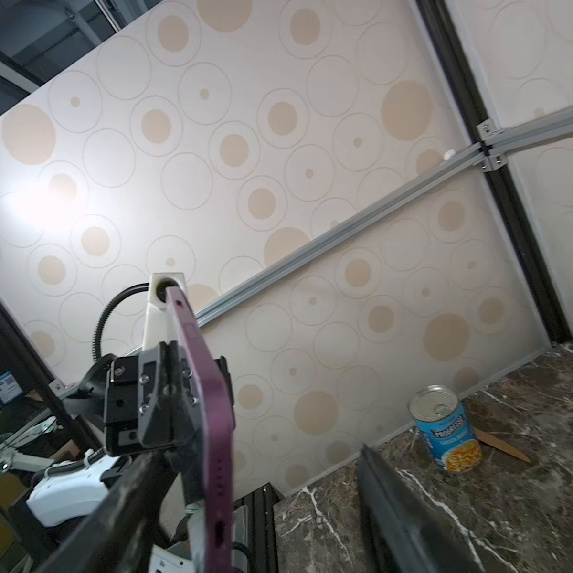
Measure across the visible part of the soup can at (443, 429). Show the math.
Actual size: about 7.7 cm
Opposite edges: (424, 439), (467, 419)
Size in pixels = sqrt((467 - 424)^2 + (439 - 419)^2) = 47 px
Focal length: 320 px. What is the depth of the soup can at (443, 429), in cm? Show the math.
Depth = focal length * actual size / size in pixels = 320 * 7.7 / 47 = 52.4 cm
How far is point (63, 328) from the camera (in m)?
0.685
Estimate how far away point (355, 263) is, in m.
0.687
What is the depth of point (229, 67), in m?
0.613
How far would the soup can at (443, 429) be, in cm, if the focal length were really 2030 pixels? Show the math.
Depth = focal length * actual size / size in pixels = 2030 * 7.7 / 47 = 332.6 cm
